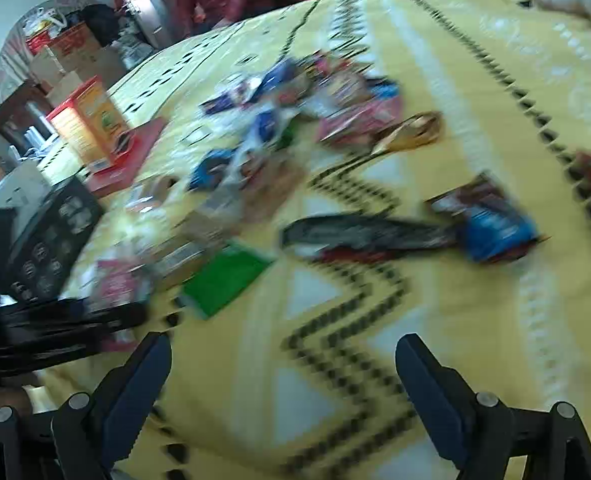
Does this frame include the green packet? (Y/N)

Y

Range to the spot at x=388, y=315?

16.0 centimetres

